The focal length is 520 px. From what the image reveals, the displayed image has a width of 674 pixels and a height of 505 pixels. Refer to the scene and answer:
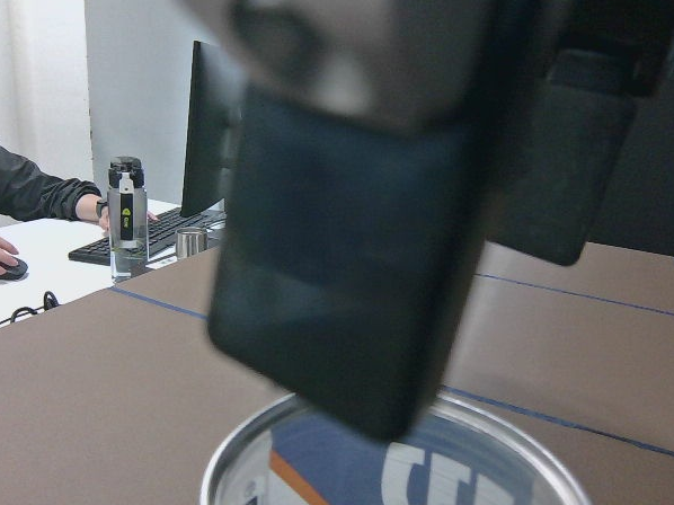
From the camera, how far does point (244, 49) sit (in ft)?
0.225

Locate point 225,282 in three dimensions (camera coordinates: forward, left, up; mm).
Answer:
(90, 19, -5)

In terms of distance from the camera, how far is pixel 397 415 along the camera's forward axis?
7.6cm

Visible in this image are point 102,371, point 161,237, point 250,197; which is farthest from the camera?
point 161,237

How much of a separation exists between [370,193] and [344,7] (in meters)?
0.024

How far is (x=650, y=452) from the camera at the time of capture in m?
0.465

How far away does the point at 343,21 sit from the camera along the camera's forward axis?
6.2 cm

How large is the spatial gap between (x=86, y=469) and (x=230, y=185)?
0.393 m

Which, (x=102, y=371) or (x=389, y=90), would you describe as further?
(x=102, y=371)

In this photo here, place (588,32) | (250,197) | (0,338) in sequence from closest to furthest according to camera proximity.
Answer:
(250,197), (588,32), (0,338)

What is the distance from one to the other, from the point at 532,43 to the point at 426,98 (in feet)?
0.047

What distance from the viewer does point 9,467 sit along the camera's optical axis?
387 mm

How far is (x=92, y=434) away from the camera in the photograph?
431mm

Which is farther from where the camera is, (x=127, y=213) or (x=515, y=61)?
(x=127, y=213)

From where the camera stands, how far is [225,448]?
137 millimetres

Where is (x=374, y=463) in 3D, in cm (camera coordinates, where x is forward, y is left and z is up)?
(14.8, -1.1, -6.0)

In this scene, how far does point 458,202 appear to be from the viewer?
68 millimetres

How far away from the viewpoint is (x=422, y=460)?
0.147 meters

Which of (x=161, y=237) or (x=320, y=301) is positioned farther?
(x=161, y=237)

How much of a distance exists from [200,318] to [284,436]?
1.758ft

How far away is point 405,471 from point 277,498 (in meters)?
0.036

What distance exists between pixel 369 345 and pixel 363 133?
3.1 centimetres

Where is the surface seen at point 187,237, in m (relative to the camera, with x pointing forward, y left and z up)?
(0.956, 0.272, 0.028)
